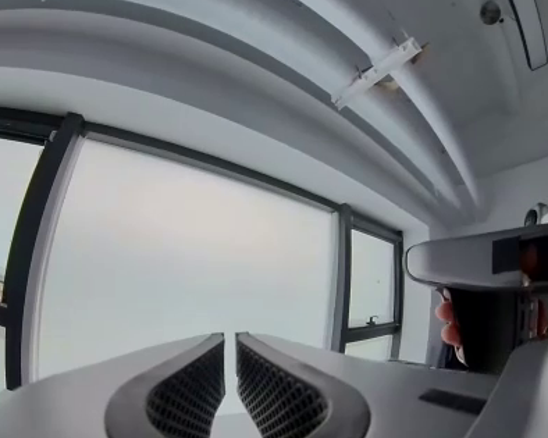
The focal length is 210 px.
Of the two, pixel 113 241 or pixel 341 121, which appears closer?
pixel 113 241

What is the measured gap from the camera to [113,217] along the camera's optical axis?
716 millimetres

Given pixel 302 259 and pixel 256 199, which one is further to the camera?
pixel 302 259

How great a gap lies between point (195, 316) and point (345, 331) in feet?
3.195

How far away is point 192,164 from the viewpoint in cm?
96.1

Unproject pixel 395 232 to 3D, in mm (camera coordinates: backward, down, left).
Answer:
(-1887, 118, -1134)

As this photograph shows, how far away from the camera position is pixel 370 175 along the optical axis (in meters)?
1.267

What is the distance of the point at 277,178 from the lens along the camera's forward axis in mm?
1181

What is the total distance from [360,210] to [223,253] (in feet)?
3.509

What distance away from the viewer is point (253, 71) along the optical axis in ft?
2.590

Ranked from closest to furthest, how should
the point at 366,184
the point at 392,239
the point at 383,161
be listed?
the point at 366,184, the point at 383,161, the point at 392,239

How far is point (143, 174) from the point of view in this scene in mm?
828

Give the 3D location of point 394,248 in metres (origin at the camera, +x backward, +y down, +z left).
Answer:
(-1.930, 0.264, -1.154)

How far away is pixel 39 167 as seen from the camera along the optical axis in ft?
1.629

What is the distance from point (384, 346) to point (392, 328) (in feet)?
0.570

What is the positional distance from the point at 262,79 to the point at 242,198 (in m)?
0.583

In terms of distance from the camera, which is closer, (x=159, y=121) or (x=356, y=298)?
(x=159, y=121)

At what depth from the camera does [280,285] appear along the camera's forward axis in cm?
115.0

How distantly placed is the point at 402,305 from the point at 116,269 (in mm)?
2202

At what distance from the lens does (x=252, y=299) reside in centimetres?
103.3

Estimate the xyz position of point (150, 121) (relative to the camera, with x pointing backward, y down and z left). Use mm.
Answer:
(-718, -409, 482)

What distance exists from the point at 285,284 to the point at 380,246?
1047 millimetres

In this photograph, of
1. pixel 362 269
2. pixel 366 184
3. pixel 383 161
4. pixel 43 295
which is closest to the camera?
pixel 43 295
